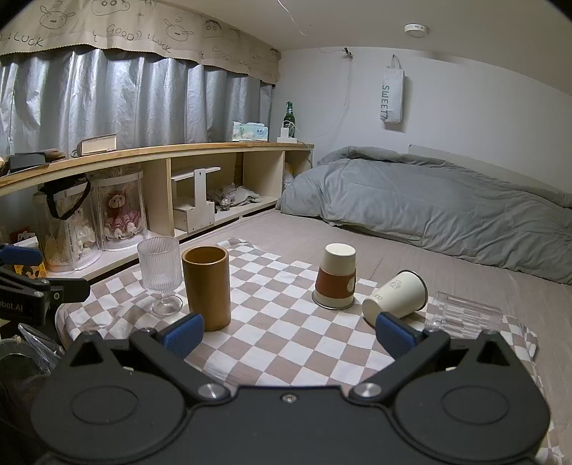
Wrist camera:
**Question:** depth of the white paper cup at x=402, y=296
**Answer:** 0.420 m

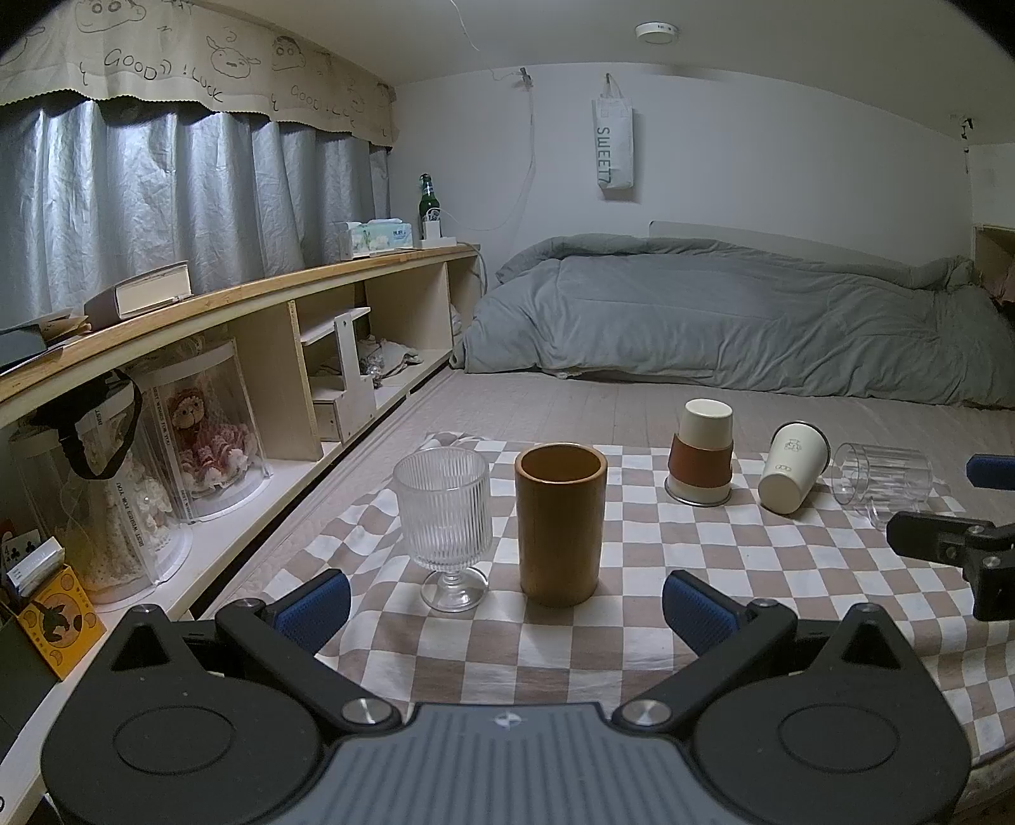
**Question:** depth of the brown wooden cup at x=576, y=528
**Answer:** 0.350 m

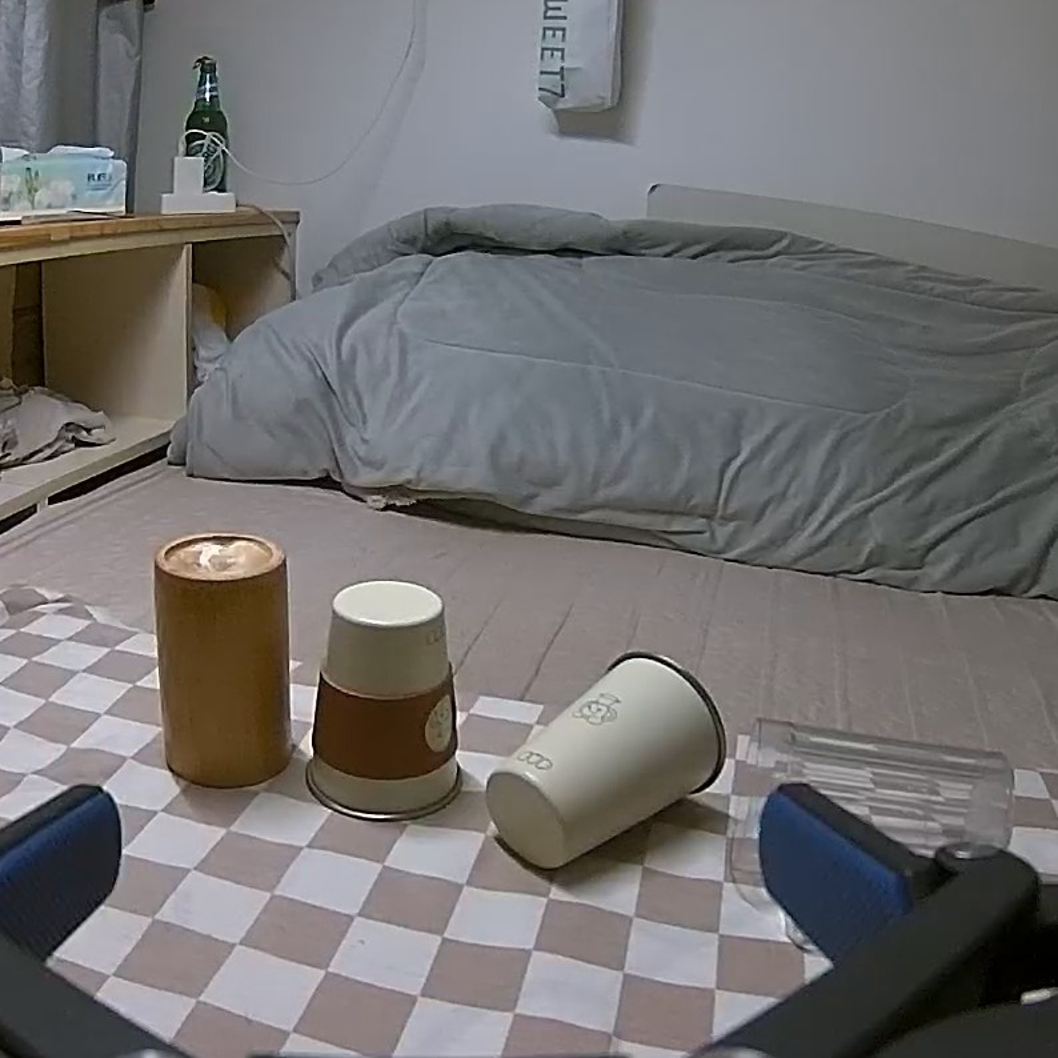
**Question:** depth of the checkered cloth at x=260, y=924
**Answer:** 0.410 m

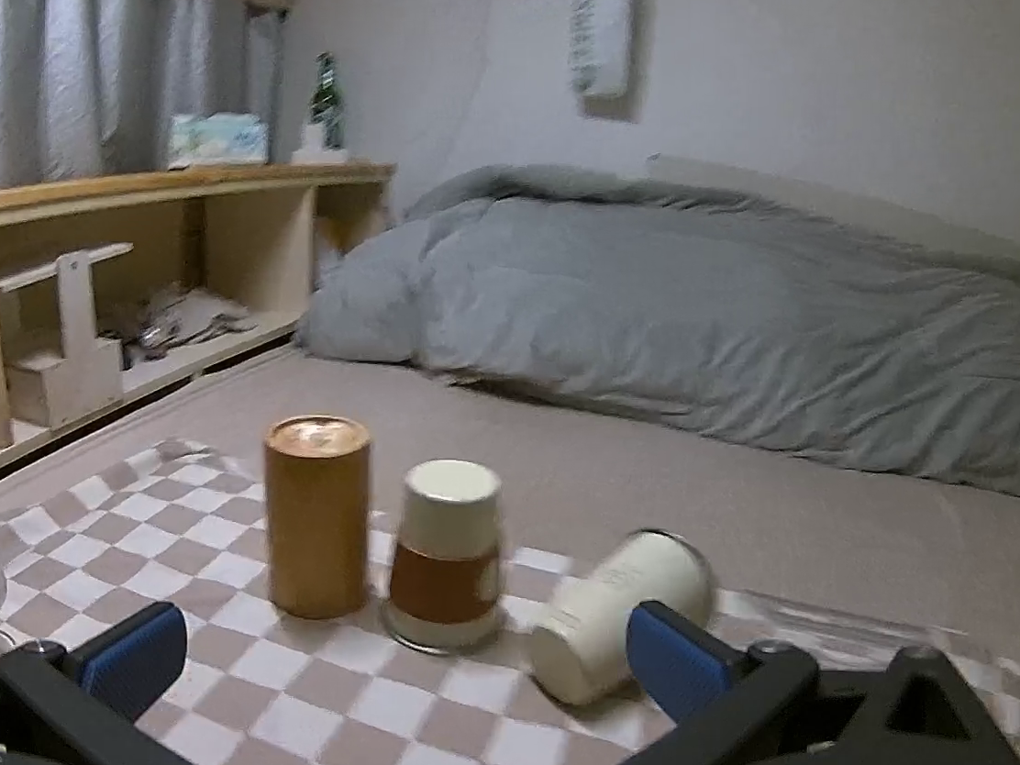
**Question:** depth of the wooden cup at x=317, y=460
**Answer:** 0.404 m

